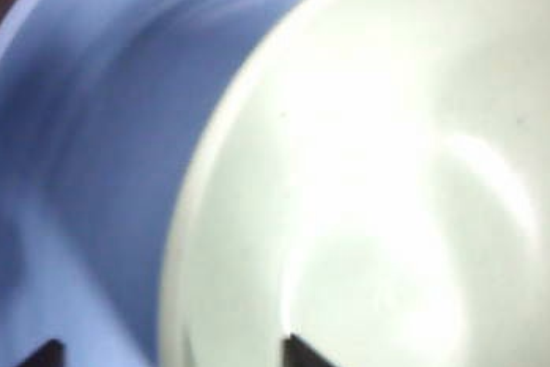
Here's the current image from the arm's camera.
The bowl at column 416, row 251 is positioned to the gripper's right.
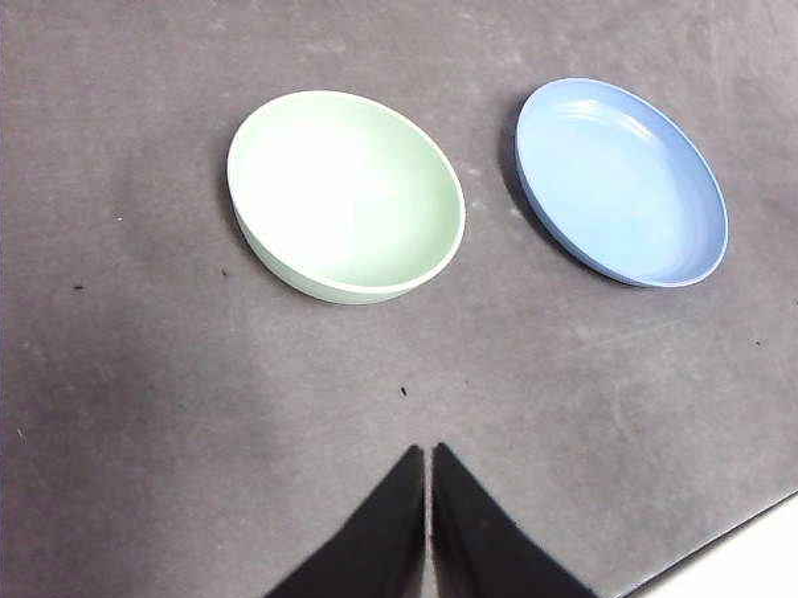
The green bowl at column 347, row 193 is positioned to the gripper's left.
